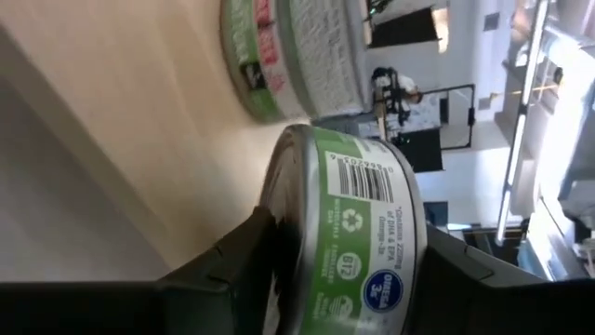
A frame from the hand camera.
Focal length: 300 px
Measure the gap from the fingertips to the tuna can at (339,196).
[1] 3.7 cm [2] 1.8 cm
1
